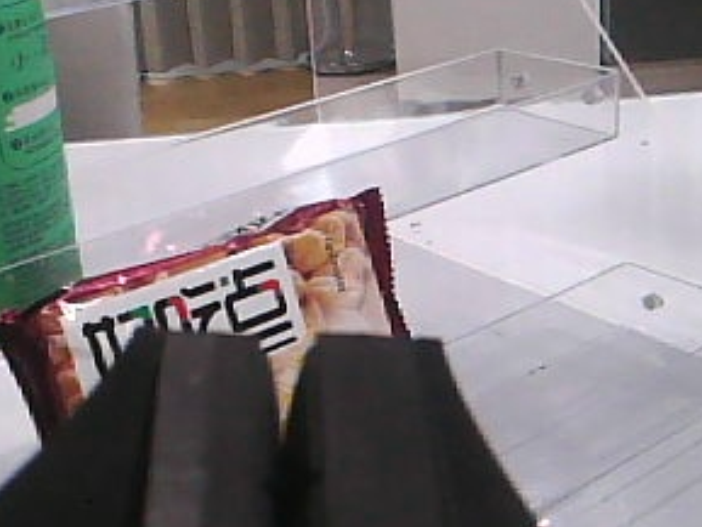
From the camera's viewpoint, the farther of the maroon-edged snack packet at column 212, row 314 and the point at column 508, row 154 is the point at column 508, row 154.
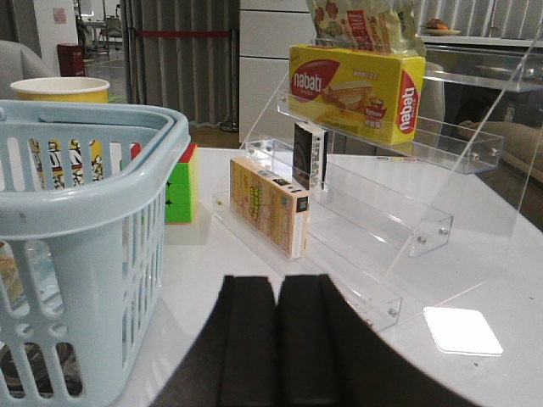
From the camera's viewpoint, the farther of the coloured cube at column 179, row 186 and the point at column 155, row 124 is the coloured cube at column 179, row 186.
